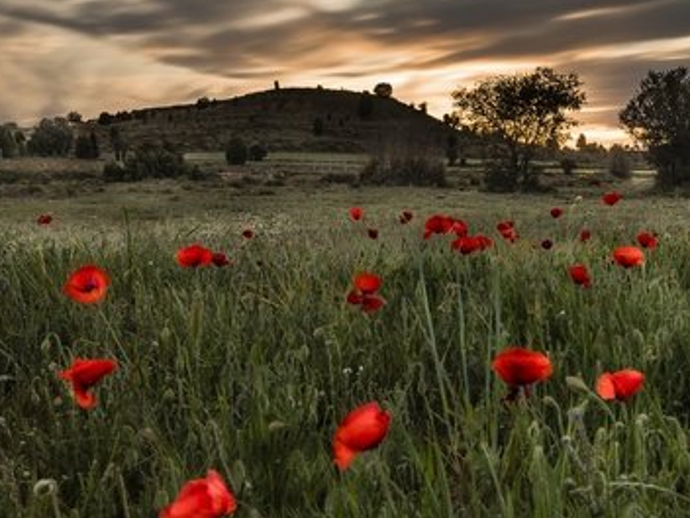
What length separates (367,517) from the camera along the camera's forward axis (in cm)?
233

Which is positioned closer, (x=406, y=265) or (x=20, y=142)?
(x=406, y=265)

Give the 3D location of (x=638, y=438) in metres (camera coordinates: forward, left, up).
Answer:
(2.19, -0.82, -0.50)

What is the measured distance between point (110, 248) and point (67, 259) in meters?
0.85

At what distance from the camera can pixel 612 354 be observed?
3.43 meters

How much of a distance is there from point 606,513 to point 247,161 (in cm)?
6744

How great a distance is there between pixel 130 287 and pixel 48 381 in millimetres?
2015

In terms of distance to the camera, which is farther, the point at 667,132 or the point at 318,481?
the point at 667,132

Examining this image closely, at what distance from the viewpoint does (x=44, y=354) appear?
4672 millimetres

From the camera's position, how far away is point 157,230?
11.7 meters

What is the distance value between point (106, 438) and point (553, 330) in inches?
86.6

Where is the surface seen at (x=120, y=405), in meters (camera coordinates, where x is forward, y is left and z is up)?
(3.54, 0.88, -0.58)

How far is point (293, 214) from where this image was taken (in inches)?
898

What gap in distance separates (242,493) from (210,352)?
65.1 inches

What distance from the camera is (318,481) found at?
269 cm

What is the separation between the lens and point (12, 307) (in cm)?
558

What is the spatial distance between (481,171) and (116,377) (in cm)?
6115

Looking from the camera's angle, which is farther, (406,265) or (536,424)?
(406,265)

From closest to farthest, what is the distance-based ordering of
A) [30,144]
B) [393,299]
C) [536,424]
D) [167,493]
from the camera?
[536,424] < [167,493] < [393,299] < [30,144]

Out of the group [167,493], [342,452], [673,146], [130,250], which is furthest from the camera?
[673,146]

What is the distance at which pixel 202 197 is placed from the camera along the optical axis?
34.2 metres

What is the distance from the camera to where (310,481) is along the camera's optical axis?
2625mm

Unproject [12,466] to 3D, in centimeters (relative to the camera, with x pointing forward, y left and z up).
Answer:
(296, 106, -67)
